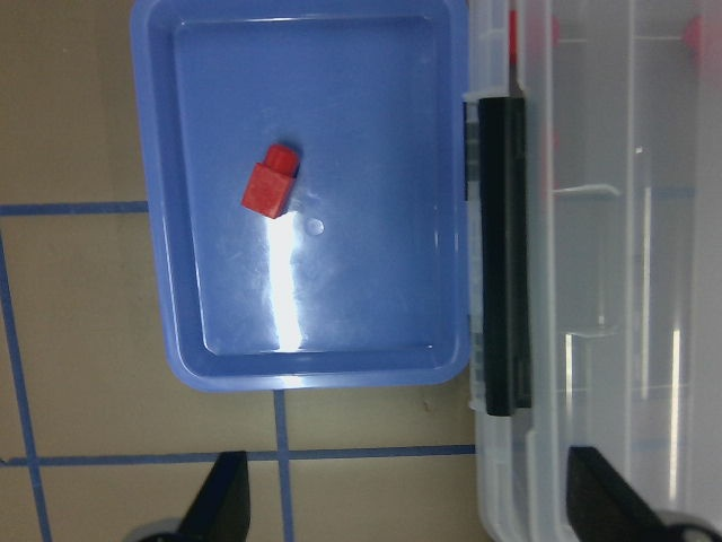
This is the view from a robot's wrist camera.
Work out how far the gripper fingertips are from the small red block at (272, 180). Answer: 0.309 metres in a straight line.
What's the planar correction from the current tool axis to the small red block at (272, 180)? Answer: It's 0.087 metres left and 0.104 metres up in the gripper's frame.
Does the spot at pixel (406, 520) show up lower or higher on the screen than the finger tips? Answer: In the frame, the spot at pixel (406, 520) appears lower than the finger tips.
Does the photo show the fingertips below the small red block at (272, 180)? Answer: Yes.
